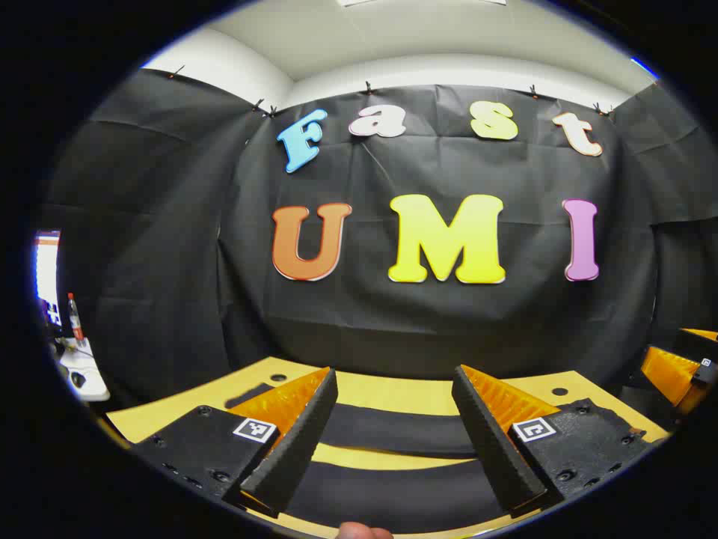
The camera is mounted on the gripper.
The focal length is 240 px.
> What's the camera's distance to the pale yellow wooden bench at [386, 389]? (in centimetres) No need to be exact. Format: JSON
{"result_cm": 61}
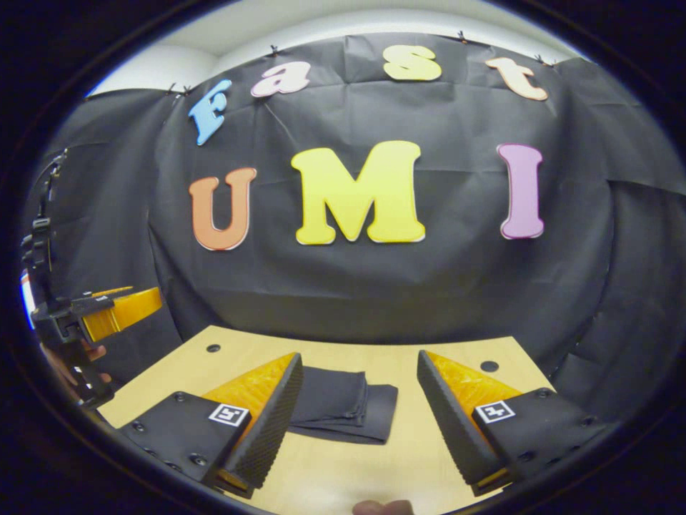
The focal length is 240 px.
> What's the camera's distance to the table at [242, 357]? (in centimetres) No need to be exact. Format: JSON
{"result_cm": 63}
